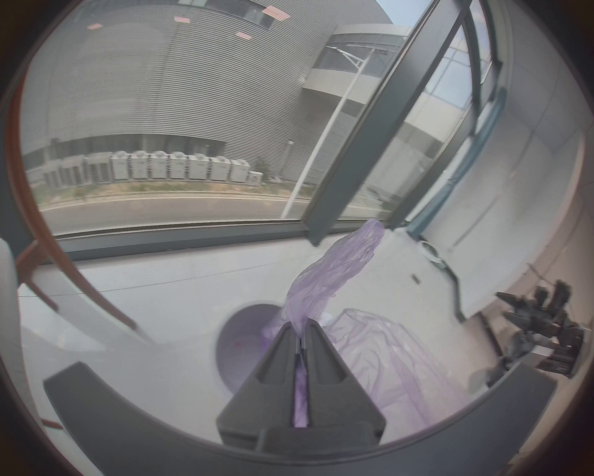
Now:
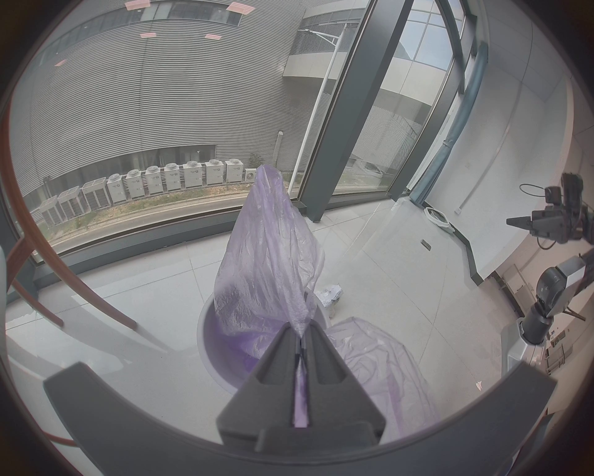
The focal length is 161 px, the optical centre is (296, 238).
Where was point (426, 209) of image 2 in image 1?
[421, 242]
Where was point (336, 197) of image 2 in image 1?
[340, 223]
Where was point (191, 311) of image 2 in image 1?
[190, 319]
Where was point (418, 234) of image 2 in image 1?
[409, 267]
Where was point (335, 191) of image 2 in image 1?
[340, 217]
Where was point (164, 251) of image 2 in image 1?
[167, 254]
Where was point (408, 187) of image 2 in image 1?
[407, 219]
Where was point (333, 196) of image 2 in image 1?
[337, 221]
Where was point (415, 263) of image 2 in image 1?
[402, 296]
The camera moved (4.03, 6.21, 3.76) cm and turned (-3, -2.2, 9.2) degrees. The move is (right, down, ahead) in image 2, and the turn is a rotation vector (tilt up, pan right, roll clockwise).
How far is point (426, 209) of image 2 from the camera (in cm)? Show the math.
In image 1: (421, 242)
Lens distortion: too large to triangulate
Estimated depth ≈ 194.5 cm
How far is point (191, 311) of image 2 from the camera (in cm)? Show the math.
In image 1: (190, 319)
Lens distortion: too large to triangulate
Estimated depth ≈ 40.6 cm
